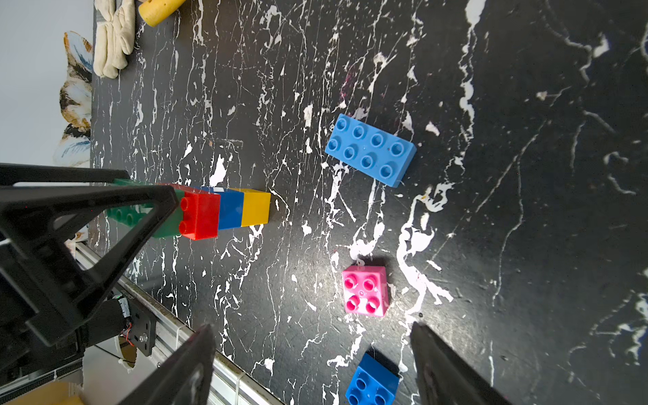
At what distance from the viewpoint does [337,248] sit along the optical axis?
0.21 metres

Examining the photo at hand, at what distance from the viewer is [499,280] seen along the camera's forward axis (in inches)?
6.10

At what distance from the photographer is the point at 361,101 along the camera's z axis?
0.20m

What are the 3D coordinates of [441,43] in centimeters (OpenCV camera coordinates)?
(8.4, -10.7, 16.9)

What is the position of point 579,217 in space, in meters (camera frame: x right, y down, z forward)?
(0.147, 0.008, 0.138)

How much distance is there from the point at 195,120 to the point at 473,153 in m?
0.33

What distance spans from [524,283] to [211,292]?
12.74 inches

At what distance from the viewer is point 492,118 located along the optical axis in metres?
0.16

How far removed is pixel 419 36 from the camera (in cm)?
17.6

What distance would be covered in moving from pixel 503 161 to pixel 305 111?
16.4cm

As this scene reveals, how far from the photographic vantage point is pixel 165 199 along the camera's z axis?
0.480 feet

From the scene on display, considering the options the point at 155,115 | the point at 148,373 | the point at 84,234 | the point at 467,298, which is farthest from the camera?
the point at 84,234

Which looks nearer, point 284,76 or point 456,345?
point 456,345

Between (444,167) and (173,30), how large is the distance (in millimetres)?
413

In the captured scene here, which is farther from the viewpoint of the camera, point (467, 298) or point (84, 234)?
point (84, 234)

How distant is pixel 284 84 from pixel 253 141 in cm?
6.7

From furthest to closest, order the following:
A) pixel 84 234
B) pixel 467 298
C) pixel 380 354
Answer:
pixel 84 234 → pixel 380 354 → pixel 467 298

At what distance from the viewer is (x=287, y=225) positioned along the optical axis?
23.8 centimetres

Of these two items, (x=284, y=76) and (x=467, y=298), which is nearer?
(x=467, y=298)

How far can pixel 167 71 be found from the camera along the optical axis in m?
0.34

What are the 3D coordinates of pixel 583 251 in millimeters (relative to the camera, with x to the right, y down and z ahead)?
(149, 26, 137)

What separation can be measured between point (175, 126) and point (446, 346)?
0.40 metres

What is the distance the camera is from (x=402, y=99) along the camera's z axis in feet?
0.60
